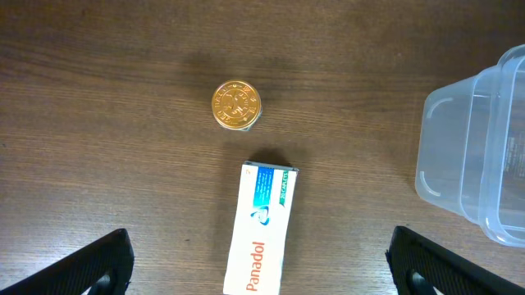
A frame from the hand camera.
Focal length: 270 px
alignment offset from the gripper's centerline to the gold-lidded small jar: Left: 2.2 centimeters, up: 1.2 centimeters
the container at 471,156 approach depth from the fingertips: 11.2 centimeters
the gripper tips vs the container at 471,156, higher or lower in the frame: Lower
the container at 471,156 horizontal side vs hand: Right
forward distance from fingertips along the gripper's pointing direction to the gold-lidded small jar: 13.7 centimeters
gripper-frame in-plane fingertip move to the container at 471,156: Right: 16.3 centimeters, down: 2.5 centimeters
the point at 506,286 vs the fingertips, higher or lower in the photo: Lower
